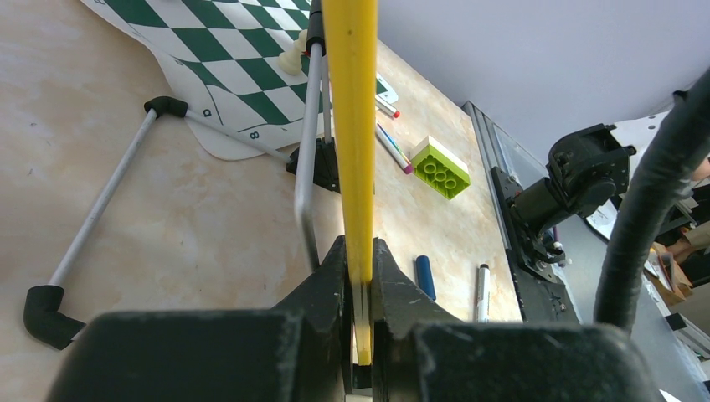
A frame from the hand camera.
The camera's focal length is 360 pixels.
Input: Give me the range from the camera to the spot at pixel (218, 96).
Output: Estimated at 273 millimeters.
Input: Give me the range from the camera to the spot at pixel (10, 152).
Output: Estimated at 165 millimeters.
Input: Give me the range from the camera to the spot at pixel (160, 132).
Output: Estimated at 223 millimeters.
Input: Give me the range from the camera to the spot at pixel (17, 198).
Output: Estimated at 156 millimeters.
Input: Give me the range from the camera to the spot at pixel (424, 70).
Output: Estimated at 702 millimeters.
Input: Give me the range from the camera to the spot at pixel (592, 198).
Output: Estimated at 424 millimeters.
